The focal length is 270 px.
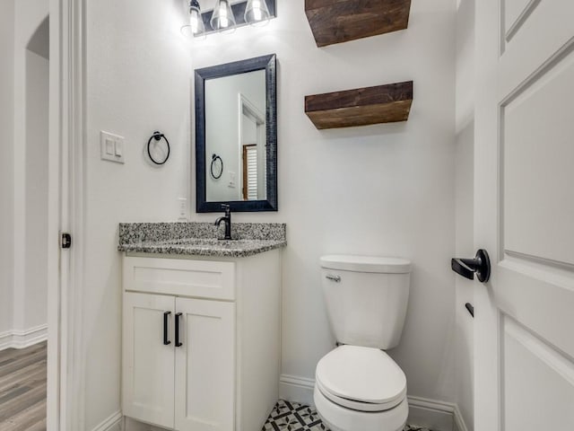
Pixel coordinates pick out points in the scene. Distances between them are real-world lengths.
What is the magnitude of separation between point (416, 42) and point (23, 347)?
3343mm

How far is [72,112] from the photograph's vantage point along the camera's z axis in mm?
1120

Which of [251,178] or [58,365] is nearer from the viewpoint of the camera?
[58,365]

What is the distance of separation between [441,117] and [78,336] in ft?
6.30

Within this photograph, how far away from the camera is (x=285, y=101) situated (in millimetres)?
1638

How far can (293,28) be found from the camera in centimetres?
161

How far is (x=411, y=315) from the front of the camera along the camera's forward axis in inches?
55.1

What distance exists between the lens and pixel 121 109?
52.6 inches

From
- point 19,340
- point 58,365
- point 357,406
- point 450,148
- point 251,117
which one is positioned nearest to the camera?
point 357,406

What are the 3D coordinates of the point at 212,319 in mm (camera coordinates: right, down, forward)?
(-318, 439, 1164)

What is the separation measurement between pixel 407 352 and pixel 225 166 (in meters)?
1.48

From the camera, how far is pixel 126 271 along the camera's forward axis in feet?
4.30

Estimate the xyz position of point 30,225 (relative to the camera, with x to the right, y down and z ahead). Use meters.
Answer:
(-2.00, 0.08, 2.14)

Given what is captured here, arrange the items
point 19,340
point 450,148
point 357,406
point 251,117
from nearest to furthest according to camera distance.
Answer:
point 357,406 → point 450,148 → point 251,117 → point 19,340

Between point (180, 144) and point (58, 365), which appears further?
point (180, 144)

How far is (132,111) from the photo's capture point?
1398 mm

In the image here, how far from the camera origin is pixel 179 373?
1201 mm

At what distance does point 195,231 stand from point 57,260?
2.46 feet

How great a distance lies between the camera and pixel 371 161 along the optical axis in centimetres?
147

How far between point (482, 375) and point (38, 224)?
2.91 meters

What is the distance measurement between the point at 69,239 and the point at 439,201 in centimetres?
167

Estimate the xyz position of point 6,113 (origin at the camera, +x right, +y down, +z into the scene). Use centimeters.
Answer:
(-214, -78, 210)

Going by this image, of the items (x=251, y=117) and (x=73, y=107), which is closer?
(x=73, y=107)
